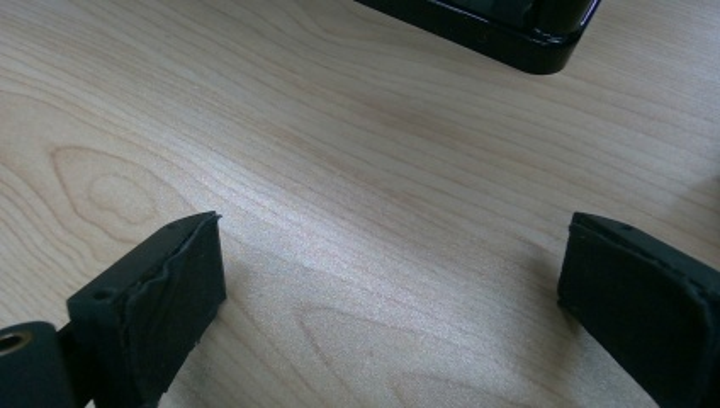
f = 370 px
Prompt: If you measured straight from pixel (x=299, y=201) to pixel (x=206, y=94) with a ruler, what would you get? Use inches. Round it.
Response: 2

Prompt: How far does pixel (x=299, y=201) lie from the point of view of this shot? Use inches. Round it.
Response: 4

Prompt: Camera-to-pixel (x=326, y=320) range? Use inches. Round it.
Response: 4

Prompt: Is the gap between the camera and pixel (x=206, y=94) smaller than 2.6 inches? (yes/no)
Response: No.

